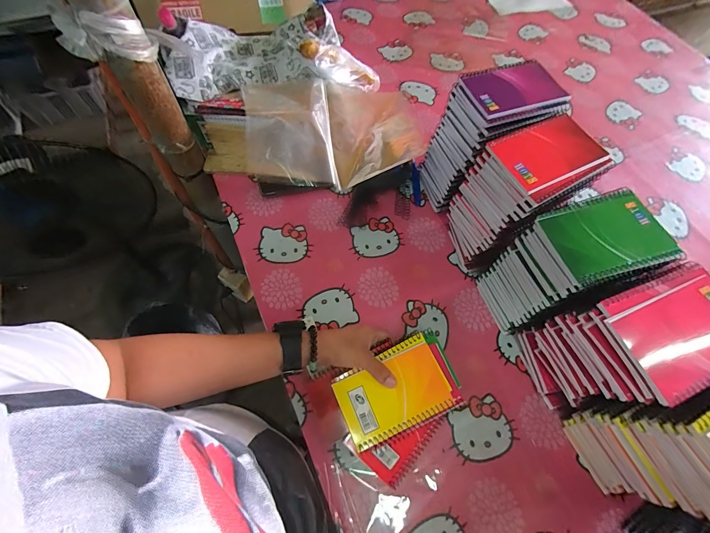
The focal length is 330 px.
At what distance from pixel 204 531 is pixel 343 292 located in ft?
1.16

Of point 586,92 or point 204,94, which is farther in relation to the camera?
point 586,92

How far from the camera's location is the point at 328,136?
589 mm

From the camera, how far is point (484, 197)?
1.453 feet

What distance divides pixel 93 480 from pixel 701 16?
2854 mm

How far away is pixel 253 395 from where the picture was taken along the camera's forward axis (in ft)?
2.01

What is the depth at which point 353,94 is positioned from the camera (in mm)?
678

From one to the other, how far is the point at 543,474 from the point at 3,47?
5.991ft

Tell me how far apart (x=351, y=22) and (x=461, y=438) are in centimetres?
96.9

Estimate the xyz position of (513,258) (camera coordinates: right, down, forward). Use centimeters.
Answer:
(20.9, -1.1, 43.6)

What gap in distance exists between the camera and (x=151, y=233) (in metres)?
1.42

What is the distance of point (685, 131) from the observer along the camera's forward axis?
70.0 cm

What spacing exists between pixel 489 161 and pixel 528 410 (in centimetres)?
33.6

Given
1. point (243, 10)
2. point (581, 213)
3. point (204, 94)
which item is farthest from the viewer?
point (243, 10)

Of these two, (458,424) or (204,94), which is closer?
(458,424)

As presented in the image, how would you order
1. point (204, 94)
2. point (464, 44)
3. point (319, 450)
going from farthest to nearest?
1. point (464, 44)
2. point (204, 94)
3. point (319, 450)

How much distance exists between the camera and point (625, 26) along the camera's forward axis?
2.873ft

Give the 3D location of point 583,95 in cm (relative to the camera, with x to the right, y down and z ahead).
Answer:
(51.7, -38.8, 74.6)

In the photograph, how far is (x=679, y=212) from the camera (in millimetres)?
610

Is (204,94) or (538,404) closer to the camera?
(538,404)

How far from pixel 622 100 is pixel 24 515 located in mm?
1068

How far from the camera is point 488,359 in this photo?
0.48m

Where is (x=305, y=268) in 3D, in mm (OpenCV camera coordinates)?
(-81, 3, 534)
